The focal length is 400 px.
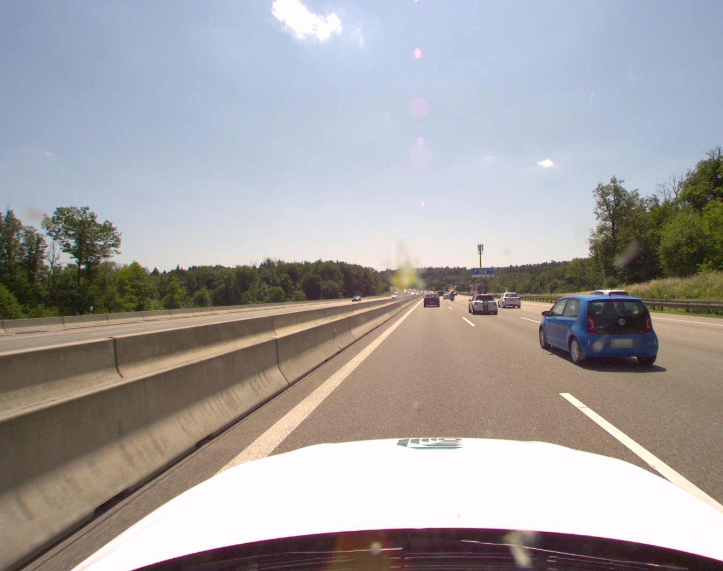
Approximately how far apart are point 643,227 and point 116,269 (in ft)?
313

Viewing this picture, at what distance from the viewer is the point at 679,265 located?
40.0m

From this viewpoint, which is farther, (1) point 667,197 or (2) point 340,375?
(1) point 667,197

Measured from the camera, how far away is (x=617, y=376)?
639cm

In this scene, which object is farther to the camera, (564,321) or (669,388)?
(564,321)

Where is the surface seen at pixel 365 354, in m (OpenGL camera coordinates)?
(0.20, -1.72, -9.98)

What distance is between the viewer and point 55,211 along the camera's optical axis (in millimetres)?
68469

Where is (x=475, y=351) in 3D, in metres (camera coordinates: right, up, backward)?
(3.00, -1.68, -9.83)

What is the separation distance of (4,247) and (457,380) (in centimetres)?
7338

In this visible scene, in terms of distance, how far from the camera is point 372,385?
6645 millimetres

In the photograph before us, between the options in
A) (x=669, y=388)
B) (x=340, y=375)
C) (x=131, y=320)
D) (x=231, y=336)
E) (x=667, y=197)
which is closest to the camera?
(x=669, y=388)

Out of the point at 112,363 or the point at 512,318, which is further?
the point at 512,318

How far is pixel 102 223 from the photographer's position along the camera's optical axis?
72404 millimetres

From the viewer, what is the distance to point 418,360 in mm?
8980

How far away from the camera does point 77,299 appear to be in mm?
69681

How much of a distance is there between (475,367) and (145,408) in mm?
5721

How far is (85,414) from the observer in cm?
323

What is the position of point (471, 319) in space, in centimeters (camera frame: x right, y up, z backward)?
(630, -189, -2144)

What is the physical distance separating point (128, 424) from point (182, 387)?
0.79 meters

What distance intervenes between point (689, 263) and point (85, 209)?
84.9 meters

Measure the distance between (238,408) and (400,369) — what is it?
3516mm

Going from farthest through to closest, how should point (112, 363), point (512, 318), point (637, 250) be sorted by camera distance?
point (637, 250) → point (512, 318) → point (112, 363)

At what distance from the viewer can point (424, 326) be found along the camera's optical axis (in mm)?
18056
